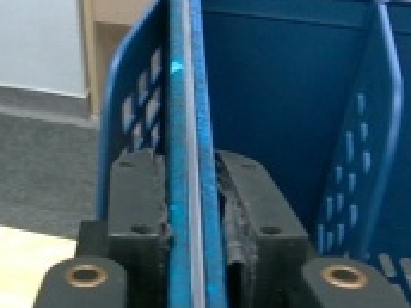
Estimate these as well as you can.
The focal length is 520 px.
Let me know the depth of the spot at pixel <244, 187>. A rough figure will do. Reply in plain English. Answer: The depth of the spot at pixel <244, 187> is 0.09 m.
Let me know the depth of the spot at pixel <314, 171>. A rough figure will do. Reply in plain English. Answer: The depth of the spot at pixel <314, 171> is 0.26 m.
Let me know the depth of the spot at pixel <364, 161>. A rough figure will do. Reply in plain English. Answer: The depth of the spot at pixel <364, 161> is 0.18 m.
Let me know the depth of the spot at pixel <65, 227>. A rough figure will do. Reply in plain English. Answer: The depth of the spot at pixel <65, 227> is 1.25 m.
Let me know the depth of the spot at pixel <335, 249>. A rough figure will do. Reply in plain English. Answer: The depth of the spot at pixel <335, 249> is 0.21 m.
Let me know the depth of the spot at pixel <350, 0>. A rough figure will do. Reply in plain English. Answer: The depth of the spot at pixel <350, 0> is 0.21 m.
